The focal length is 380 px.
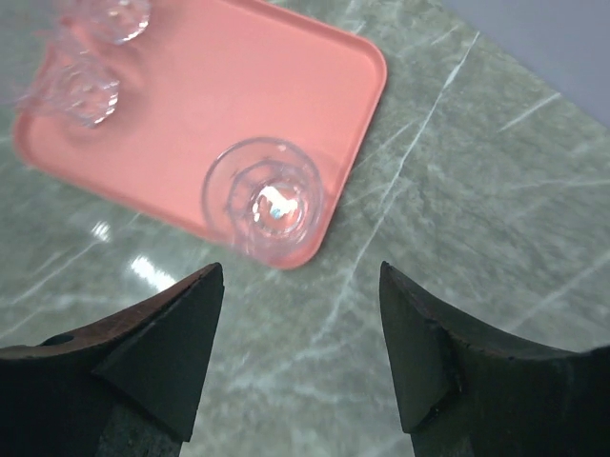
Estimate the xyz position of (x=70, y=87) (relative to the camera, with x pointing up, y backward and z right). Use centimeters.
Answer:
(13.4, -35.5, -23.2)

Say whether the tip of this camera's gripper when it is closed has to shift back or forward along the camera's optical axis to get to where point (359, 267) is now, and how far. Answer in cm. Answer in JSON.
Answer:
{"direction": "forward", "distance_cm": 19.0}

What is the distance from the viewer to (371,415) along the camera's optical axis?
13.17 inches

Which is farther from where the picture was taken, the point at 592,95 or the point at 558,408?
the point at 592,95

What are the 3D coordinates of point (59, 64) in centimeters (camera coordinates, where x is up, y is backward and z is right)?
(15.6, -35.7, -24.4)

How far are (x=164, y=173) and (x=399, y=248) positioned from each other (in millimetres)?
228

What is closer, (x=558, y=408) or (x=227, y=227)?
(x=558, y=408)

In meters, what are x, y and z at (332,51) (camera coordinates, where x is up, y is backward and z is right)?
(0.161, -0.344, 0.018)

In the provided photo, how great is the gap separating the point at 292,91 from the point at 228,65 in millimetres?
66

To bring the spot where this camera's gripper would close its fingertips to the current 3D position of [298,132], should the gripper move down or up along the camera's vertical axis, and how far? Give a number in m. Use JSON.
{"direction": "up", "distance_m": 0.104}

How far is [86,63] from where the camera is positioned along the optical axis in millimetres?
355

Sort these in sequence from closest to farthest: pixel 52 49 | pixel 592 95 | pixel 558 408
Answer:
pixel 558 408
pixel 592 95
pixel 52 49

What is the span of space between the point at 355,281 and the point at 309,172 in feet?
0.351

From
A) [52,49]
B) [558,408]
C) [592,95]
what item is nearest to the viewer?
[558,408]

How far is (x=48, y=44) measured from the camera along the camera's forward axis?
0.359 meters

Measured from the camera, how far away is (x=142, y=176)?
349 mm

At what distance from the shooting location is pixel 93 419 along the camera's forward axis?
0.065m

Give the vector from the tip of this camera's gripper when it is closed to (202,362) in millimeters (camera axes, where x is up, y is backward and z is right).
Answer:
(-26, 26, -31)

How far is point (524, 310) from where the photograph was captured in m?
0.332

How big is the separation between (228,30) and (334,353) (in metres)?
0.315

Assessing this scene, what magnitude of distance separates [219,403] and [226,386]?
1.7 cm

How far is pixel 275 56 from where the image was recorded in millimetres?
347

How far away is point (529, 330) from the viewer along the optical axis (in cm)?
33.1

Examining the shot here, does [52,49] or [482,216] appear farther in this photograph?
[52,49]

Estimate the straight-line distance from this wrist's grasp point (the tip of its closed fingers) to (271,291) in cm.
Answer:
20.0

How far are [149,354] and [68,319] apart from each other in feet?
1.098

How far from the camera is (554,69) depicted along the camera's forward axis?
33.1 cm
